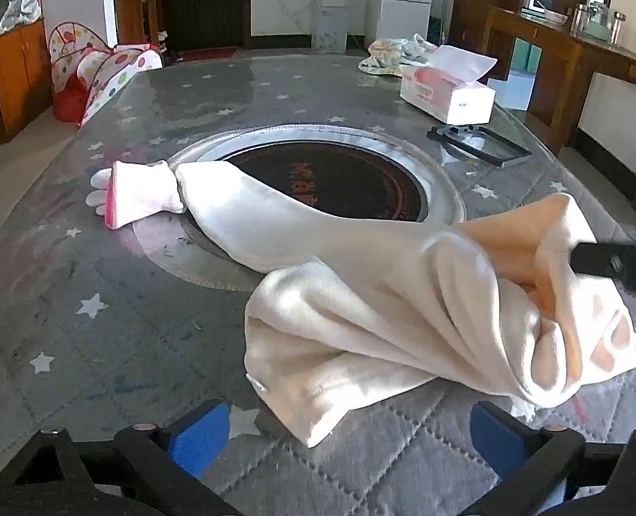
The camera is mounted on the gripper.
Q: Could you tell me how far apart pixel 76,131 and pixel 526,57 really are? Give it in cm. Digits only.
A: 392.3
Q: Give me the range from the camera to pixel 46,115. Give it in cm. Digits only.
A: 276.9
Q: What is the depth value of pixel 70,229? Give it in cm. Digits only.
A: 35.5
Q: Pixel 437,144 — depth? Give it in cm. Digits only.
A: 49.2
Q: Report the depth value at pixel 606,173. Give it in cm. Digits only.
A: 198.8
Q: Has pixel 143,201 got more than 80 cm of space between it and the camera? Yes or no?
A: no
